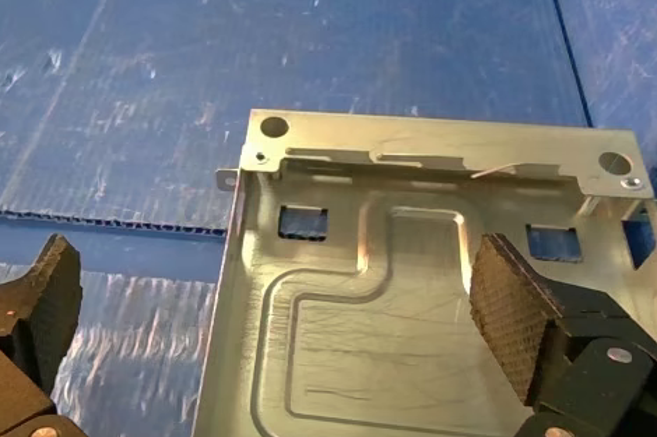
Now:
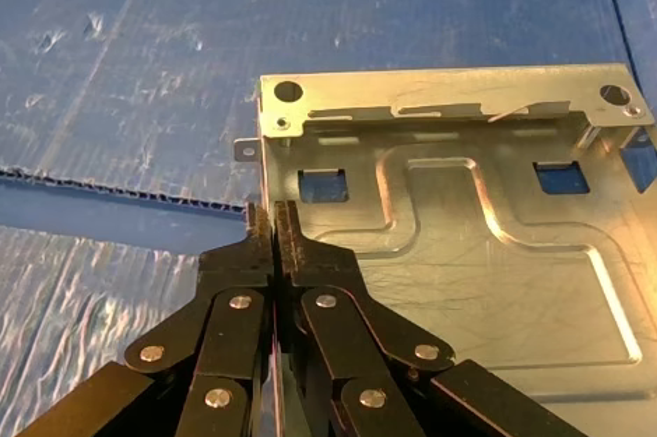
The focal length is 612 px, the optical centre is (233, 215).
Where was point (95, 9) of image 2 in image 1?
[54, 45]
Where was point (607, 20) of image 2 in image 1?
[548, 21]
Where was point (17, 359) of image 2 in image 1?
out of view
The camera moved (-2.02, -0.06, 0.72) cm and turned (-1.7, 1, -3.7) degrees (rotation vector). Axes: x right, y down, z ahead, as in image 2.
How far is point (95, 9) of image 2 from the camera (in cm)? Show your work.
In image 1: (54, 45)
Lens distortion: small
With the camera's turn undone = (54, 45) rotated by (1.7, -1, 3.7) degrees = (53, 13)
Disparity in x = 53 - 95 = -42 px
Pixels from centre = 53 - 233 = -180 px
Depth = (focal length × move right - pixels from centre × move ahead) / disparity = (612 × (-2.02) - (-180) × 0.72) / (-42) = (-1236.24 - (-129.6)) / (-42) = -1106.64 / (-42) = 26.3 cm
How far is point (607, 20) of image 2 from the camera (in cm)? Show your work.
In image 1: (548, 21)
Lens distortion: small
With the camera's turn undone = (548, 21) rotated by (1.7, -1, 3.7) degrees = (550, 23)
Disparity in x = 550 - 607 = -57 px
Pixels from centre = 550 - 233 = 317 px
Depth = (focal length × move right - pixels from centre × move ahead) / disparity = (612 × (-2.02) - 317 × 0.72) / (-57) = (-1236.24 - 228.24) / (-57) = -1464.48 / (-57) = 25.7 cm
